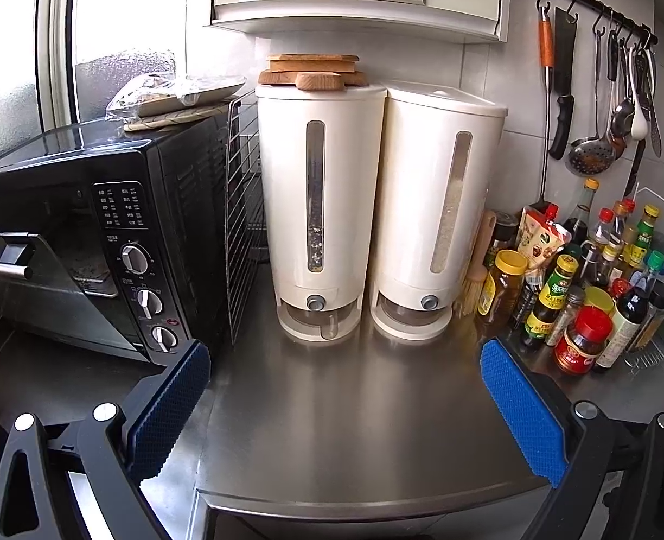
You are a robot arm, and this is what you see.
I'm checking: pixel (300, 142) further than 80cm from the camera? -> no
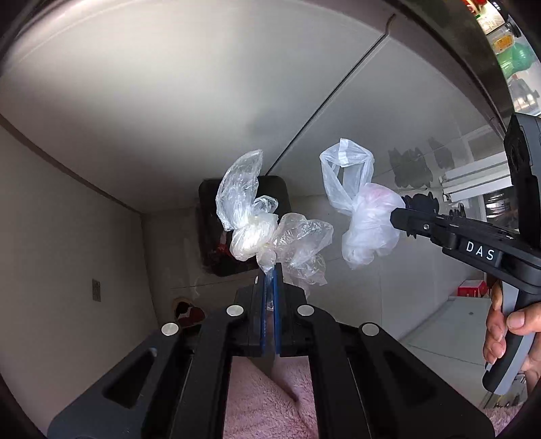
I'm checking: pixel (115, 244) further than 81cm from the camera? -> no
